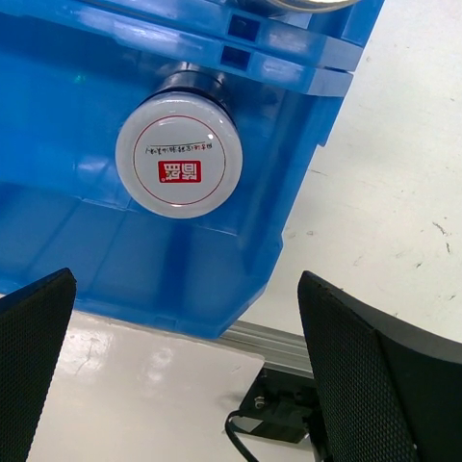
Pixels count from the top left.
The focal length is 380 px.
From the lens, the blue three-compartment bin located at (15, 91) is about 26.0 cm away.
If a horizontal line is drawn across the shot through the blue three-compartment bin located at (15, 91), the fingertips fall below it.
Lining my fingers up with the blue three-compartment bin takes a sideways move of 12.4 cm left.
